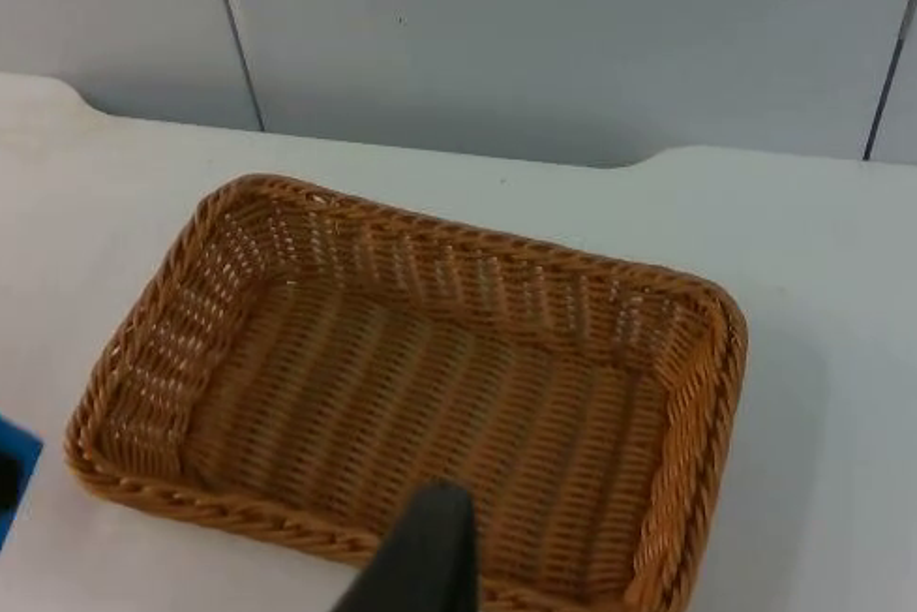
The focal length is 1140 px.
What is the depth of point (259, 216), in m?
0.633
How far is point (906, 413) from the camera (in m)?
0.600
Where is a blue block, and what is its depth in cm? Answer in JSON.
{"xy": [12, 447], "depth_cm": 46.8}
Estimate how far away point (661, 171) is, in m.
0.723
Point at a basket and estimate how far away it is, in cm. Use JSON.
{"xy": [192, 335], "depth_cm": 60.3}
